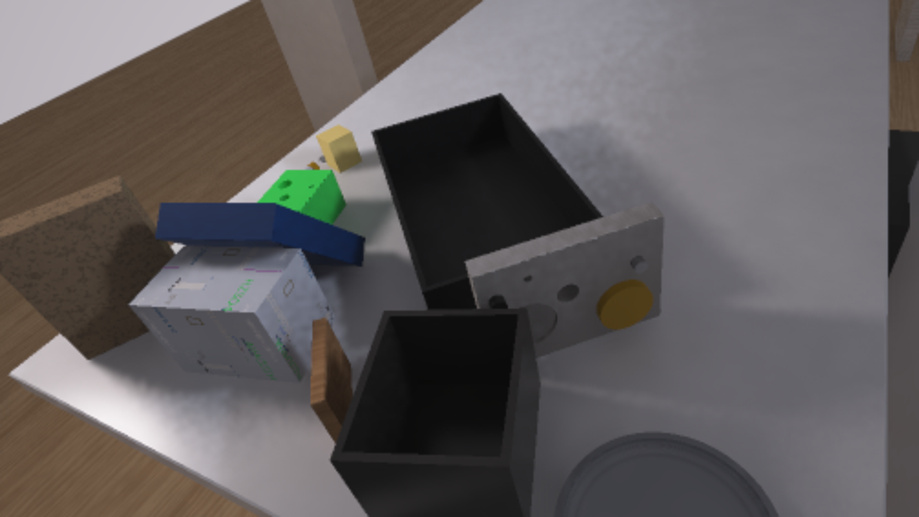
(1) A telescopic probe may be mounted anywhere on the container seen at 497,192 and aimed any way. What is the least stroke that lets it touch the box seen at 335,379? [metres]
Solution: 0.083
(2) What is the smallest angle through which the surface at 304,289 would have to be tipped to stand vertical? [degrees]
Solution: 0
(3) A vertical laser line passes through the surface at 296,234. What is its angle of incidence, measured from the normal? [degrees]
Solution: 90
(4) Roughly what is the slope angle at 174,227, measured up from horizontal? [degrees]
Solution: 39
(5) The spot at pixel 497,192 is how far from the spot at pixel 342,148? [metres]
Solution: 0.244
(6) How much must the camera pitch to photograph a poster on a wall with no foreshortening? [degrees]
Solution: 40
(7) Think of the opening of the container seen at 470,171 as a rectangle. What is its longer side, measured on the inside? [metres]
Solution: 0.316
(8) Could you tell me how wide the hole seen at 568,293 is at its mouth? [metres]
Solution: 0.019
